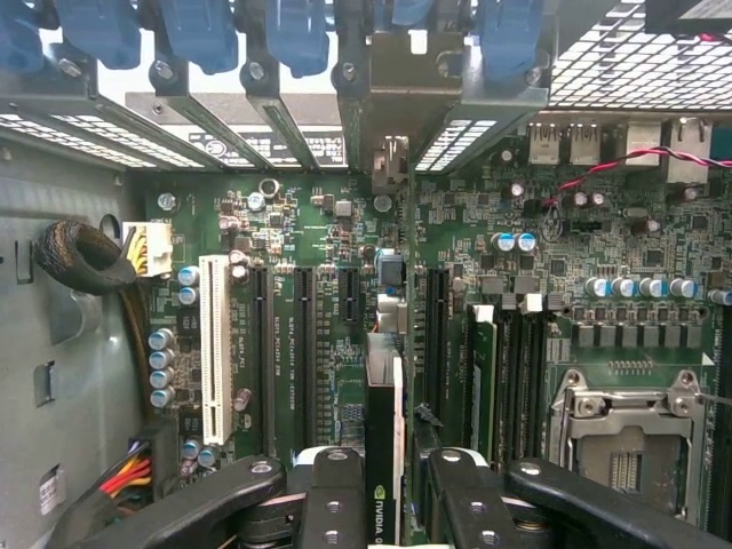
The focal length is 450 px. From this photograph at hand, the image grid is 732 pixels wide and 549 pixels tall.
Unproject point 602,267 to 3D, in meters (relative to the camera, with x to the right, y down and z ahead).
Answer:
(0.112, -0.006, 0.212)

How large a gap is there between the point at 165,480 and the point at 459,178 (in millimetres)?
191

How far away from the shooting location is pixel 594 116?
0.178 metres

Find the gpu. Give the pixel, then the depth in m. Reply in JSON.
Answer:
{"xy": [384, 412], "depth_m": 0.130}

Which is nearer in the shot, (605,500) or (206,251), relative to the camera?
(605,500)

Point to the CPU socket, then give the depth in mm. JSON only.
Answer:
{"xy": [617, 440], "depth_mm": 217}

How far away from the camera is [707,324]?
8.45 inches

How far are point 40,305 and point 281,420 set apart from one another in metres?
0.112

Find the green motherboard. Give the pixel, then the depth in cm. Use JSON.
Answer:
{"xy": [319, 228], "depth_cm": 21.0}

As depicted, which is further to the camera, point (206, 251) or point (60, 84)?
point (206, 251)

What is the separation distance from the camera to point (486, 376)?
0.199 meters

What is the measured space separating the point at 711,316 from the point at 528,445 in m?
0.108

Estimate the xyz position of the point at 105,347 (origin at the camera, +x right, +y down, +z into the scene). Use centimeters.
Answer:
(-11.1, 2.9, 19.1)

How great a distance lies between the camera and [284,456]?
21.8cm

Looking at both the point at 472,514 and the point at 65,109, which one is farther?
the point at 65,109

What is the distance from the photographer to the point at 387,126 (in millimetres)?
121

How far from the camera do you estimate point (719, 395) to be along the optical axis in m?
0.218

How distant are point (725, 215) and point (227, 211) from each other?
235 millimetres

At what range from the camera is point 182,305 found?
8.30 inches

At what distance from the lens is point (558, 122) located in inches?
7.32
